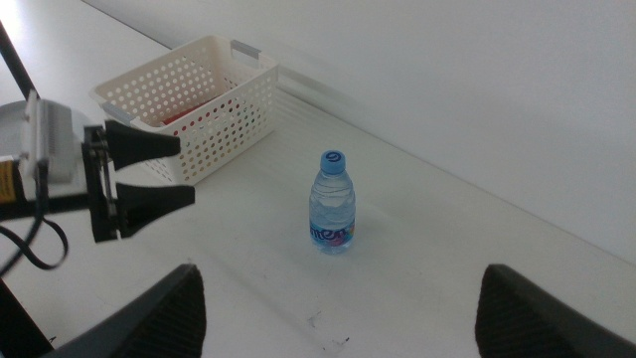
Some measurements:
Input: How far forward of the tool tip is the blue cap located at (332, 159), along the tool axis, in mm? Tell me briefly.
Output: Estimated 422mm.
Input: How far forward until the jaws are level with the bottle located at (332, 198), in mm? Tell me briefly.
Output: It's 420mm.
